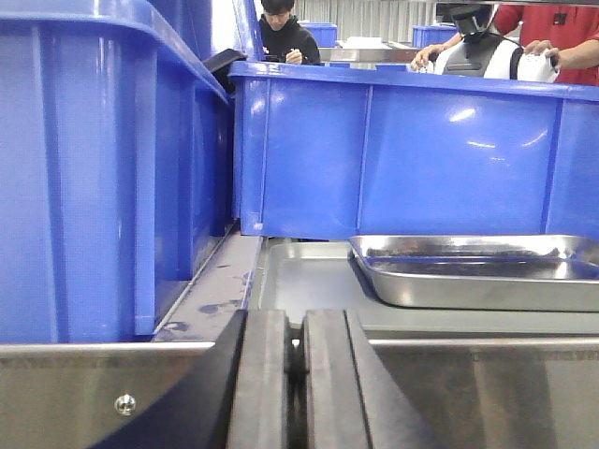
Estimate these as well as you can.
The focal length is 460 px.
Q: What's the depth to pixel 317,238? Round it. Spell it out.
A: forty-nine centimetres
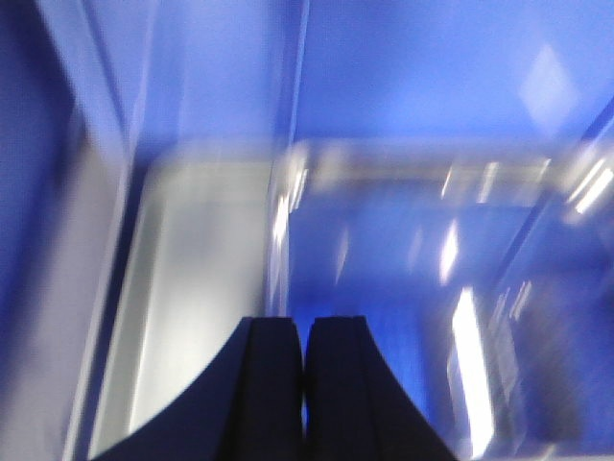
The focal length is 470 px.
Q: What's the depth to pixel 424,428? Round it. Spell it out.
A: eight centimetres
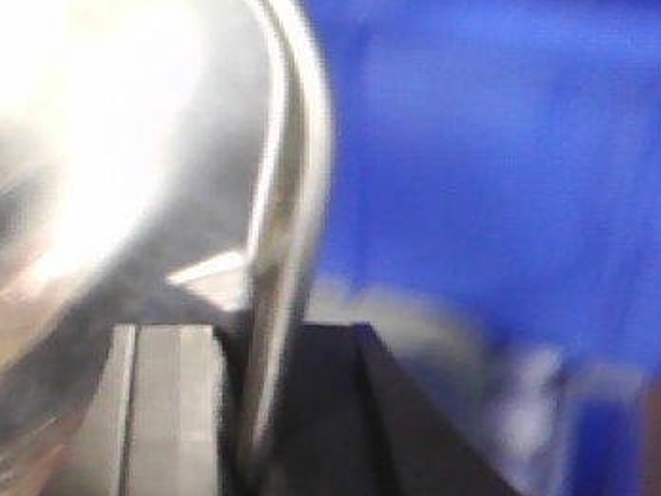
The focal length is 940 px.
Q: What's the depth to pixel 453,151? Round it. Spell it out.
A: thirty-seven centimetres
